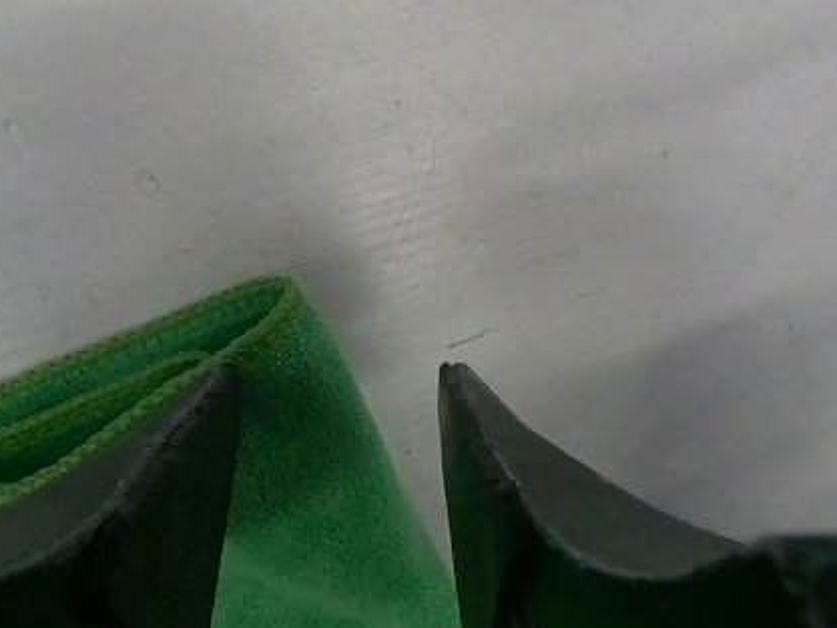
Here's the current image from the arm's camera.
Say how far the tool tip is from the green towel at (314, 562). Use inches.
My estimate: 2.0 inches.

